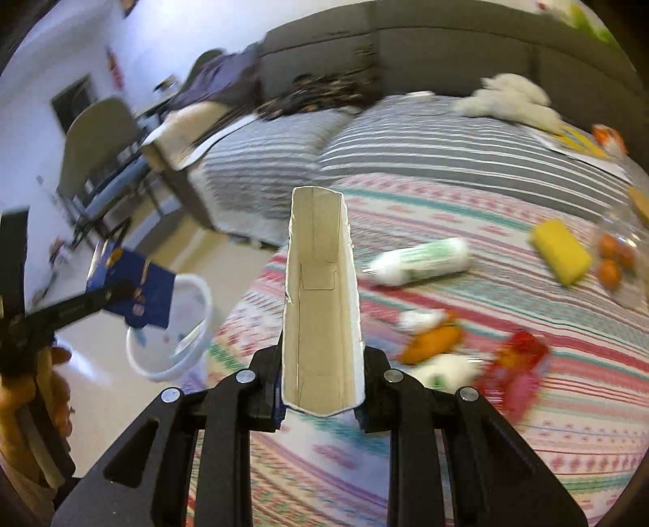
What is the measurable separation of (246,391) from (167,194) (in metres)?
2.070

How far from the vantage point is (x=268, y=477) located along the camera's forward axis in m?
0.158

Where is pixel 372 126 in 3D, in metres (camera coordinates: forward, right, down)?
(0.466, 0.113, -0.303)

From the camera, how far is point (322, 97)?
0.634 meters

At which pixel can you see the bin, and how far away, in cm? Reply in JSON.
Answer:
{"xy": [174, 356], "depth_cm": 41.9}

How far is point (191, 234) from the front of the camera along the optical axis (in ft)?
3.604

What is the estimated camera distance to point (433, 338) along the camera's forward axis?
19.2 cm

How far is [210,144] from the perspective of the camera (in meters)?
0.683

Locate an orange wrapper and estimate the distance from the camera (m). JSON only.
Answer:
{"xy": [433, 339], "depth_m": 0.191}

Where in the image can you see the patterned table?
(528, 425)

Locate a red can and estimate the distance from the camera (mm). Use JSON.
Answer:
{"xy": [519, 365], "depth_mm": 140}

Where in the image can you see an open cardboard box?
(321, 291)

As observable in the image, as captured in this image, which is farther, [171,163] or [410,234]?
[171,163]

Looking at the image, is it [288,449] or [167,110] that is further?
[167,110]

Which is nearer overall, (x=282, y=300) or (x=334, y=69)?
(x=282, y=300)

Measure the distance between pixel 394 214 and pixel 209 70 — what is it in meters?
1.132

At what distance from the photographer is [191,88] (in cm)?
78.3

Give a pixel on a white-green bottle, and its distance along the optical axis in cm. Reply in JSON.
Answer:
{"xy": [422, 263], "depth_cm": 23.8}

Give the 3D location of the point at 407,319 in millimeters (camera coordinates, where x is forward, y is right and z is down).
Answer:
(228, 85, 49)

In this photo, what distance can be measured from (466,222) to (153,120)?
7.351 ft

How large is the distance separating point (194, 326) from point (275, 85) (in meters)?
0.966

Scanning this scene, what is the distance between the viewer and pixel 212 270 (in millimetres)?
876

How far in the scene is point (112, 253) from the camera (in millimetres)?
183
